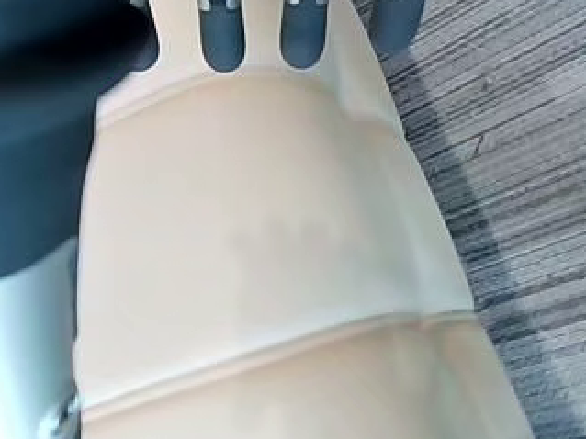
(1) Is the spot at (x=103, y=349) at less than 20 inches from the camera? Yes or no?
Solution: yes
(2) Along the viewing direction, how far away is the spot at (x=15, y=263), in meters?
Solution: 0.058 meters
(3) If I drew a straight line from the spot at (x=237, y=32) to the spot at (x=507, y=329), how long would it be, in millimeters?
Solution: 557 millimeters
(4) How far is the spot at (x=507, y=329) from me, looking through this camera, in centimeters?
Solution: 64.0 centimeters
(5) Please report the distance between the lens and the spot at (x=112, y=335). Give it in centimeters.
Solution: 36.0 centimeters
